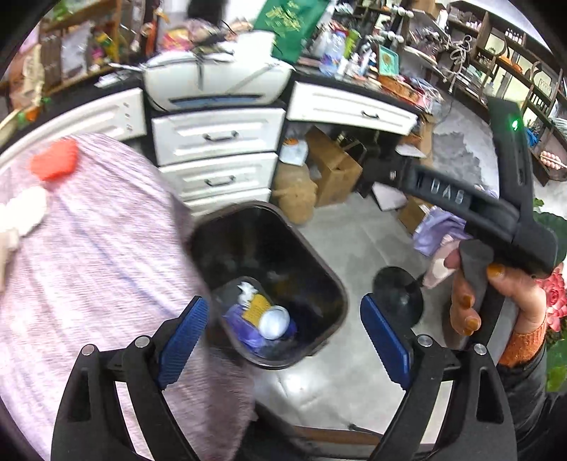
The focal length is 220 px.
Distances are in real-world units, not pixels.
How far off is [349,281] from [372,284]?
135 millimetres

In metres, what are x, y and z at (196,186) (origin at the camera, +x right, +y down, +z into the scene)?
(-0.317, -0.186, 0.727)

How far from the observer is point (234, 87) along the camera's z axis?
1.570 feet

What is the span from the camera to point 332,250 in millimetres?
1096

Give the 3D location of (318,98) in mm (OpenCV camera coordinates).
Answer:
(122, -494, 650)

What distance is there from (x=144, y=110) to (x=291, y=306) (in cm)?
67.8

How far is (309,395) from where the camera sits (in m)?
0.668

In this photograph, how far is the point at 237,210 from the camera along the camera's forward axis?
0.424 metres

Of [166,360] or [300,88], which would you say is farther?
[300,88]

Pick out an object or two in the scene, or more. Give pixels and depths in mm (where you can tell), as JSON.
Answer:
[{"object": "desk", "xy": [89, 255]}, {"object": "trash", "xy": [264, 317], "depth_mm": 541}, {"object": "dark bin", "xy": [319, 262], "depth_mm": 385}]

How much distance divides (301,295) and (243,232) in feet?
0.626

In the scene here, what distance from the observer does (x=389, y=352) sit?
7.3 cm

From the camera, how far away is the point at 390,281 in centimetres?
104.3

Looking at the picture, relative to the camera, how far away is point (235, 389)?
199 mm

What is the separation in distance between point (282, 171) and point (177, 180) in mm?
506

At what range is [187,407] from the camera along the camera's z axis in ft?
0.313

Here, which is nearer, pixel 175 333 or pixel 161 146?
pixel 175 333

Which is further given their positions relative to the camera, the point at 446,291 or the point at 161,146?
the point at 446,291
